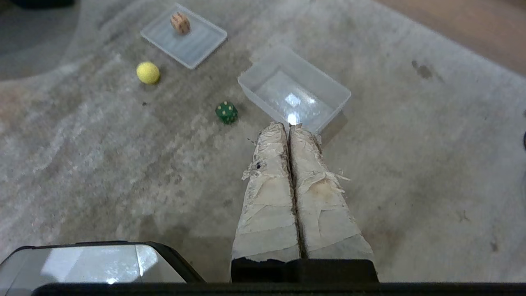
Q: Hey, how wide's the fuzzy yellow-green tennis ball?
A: About 2.7 inches
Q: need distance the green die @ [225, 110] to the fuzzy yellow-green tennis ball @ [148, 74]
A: About 11.3 inches
